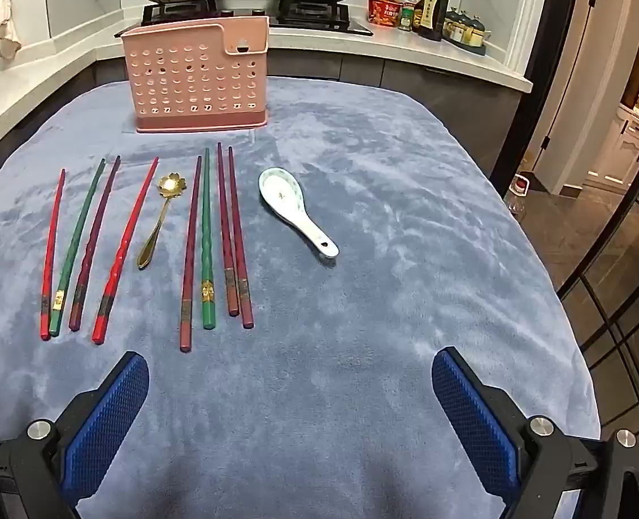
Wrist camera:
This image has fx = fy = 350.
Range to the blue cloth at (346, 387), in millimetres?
209 mm

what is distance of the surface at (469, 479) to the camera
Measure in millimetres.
168 mm

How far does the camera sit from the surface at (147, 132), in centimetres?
41.6 cm

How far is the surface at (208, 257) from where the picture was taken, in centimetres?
26.9 cm

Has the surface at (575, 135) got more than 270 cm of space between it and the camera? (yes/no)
no

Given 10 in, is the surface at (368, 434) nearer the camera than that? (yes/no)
yes

